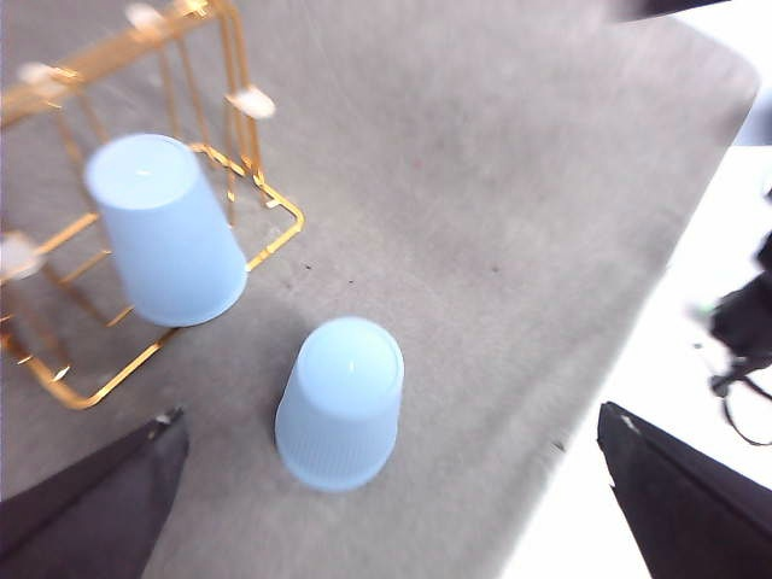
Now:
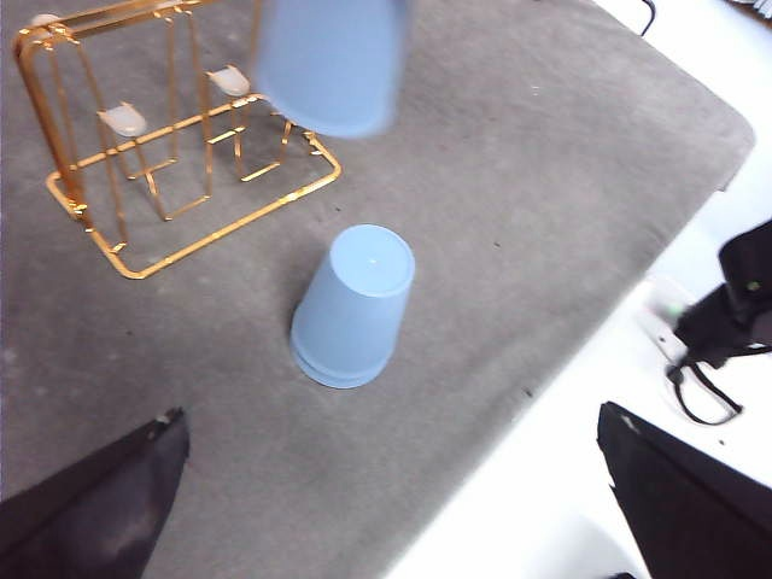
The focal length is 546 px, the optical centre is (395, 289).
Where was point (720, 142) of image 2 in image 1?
[723, 90]
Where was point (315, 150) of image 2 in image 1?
[270, 199]
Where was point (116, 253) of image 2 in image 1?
[60, 381]
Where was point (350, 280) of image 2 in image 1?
[325, 401]
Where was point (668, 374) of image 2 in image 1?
[714, 388]
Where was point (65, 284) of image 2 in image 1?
[8, 431]
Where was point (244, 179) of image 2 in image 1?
hidden
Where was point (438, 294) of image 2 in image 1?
[438, 346]
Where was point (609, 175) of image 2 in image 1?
[607, 156]
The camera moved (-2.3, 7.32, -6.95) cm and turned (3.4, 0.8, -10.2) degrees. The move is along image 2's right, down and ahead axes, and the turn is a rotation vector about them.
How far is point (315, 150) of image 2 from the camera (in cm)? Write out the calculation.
Same point in image 1: (270, 199)
Lens distortion: small
Without the rotation = (270, 199) rotated by (-3.4, -0.8, 10.2) degrees = (278, 210)
Shift in y = 210 − 150 = 60 px
Pixels from centre = 210 − 289 = -79 px
Depth = (focal length × move down − pixels from centre × move ahead) / shift = (546 × 7.32 − (-79) × (-6.95)) / 60 = (3996.72 − 549.05) / 60 = 3447.67 / 60 = 57.5 cm
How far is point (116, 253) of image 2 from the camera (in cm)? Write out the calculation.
Same point in image 1: (60, 381)
Lens distortion: small
Without the rotation = (60, 381) rotated by (-3.4, -0.8, 10.2) degrees = (32, 353)
Shift in y = 353 − 253 = 100 px
Pixels from centre = 353 − 289 = 64 px
Depth = (focal length × move down − pixels from centre × move ahead) / shift = (546 × 7.32 − 64 × (-6.95)) / 100 = (3996.72 − (-444.8)) / 100 = 4441.52 / 100 = 44.4 cm
